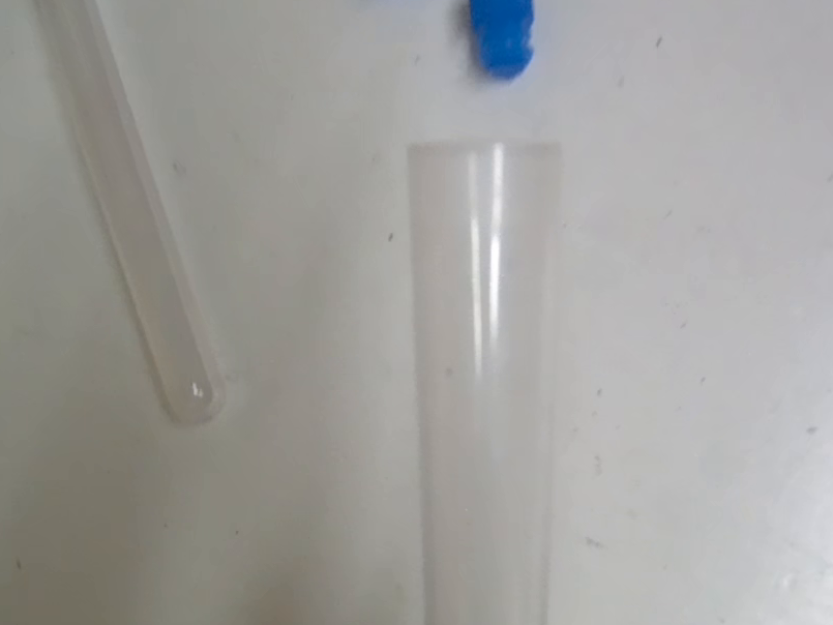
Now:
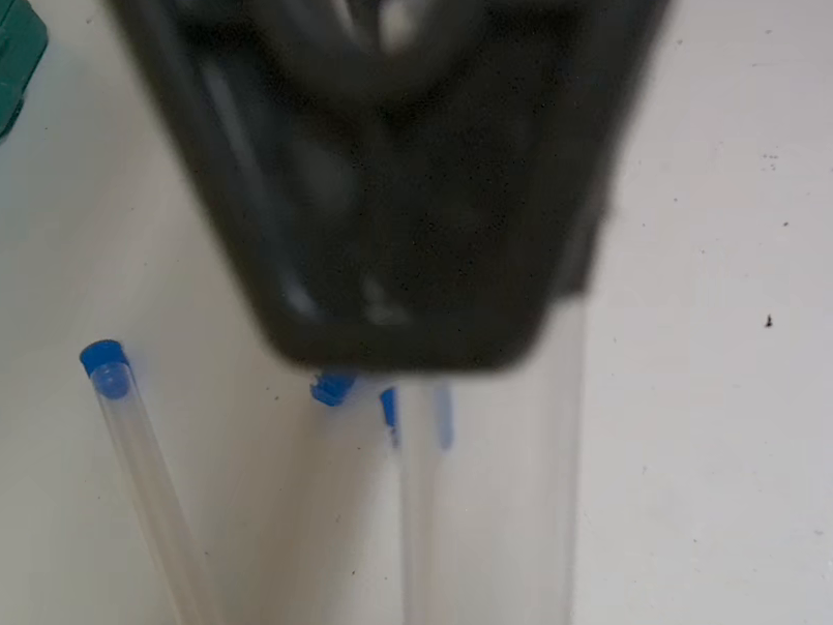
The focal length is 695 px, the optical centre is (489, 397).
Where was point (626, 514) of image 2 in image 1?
[782, 236]
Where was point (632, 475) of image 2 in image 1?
[803, 184]
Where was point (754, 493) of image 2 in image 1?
out of view
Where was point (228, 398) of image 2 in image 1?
out of view
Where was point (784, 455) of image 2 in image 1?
out of view
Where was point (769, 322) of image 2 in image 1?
out of view
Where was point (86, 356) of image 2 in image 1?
out of view
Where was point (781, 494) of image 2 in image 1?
out of view
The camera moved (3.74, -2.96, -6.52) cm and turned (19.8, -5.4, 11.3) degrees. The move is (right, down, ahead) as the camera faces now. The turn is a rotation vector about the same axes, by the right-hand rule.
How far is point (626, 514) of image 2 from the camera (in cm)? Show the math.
In image 1: (782, 236)
Lens distortion: small, but non-square pixels can throw off triangulation
Estimated depth ~ 22.8 cm
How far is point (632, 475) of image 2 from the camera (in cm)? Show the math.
In image 1: (803, 184)
Lens distortion: small, but non-square pixels can throw off triangulation
Estimated depth ~ 23.1 cm
